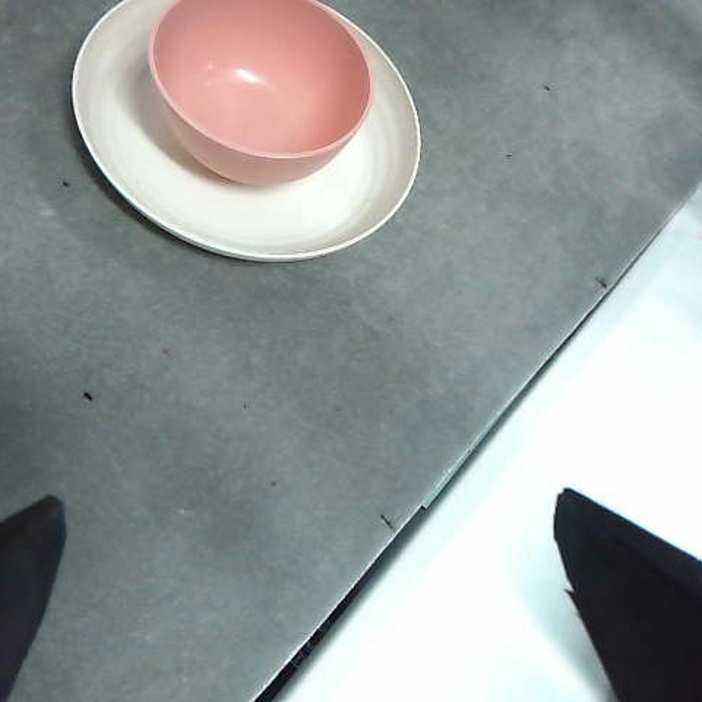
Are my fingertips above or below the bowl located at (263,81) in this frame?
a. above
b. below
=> b. below
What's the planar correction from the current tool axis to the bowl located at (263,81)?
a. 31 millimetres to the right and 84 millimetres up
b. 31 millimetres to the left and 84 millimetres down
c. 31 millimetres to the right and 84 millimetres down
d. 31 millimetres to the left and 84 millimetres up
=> d. 31 millimetres to the left and 84 millimetres up
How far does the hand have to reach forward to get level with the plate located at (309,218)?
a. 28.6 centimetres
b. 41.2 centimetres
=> a. 28.6 centimetres
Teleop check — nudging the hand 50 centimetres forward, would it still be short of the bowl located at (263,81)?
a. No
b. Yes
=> a. No
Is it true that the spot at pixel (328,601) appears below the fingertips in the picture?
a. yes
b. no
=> a. yes
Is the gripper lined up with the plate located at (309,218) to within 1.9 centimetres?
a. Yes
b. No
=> a. Yes
